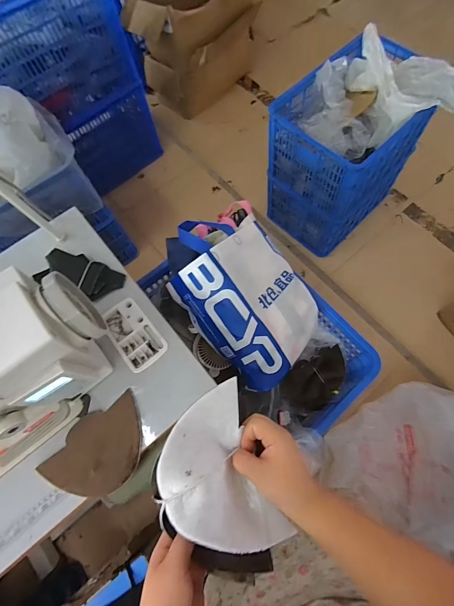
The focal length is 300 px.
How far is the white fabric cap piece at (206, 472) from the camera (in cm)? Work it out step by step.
Edges: (201, 396), (264, 551)
Real span ~ 18.9 cm
Apparent span = sqrt((264 - 201)**2 + (551 - 396)**2) = 167 px
Depth = focal length * real span / apparent span = 300 * 18.9 / 167 = 34.0 cm
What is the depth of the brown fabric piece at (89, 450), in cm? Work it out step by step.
Edges: (131, 390), (49, 482)
Real span ~ 21.6 cm
Apparent span = sqrt((131 - 49)**2 + (482 - 390)**2) = 123 px
Depth = focal length * real span / apparent span = 300 * 21.6 / 123 = 52.7 cm
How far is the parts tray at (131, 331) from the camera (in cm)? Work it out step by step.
Edges: (111, 307), (154, 363)
Real span ~ 14.0 cm
Apparent span = sqrt((154 - 111)**2 + (363 - 307)**2) = 71 px
Depth = focal length * real span / apparent span = 300 * 14.0 / 71 = 59.2 cm
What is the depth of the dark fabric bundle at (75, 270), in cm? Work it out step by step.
Edges: (46, 258), (125, 284)
Real span ~ 17.2 cm
Apparent span = sqrt((125 - 46)**2 + (284 - 258)**2) = 83 px
Depth = focal length * real span / apparent span = 300 * 17.2 / 83 = 62.2 cm
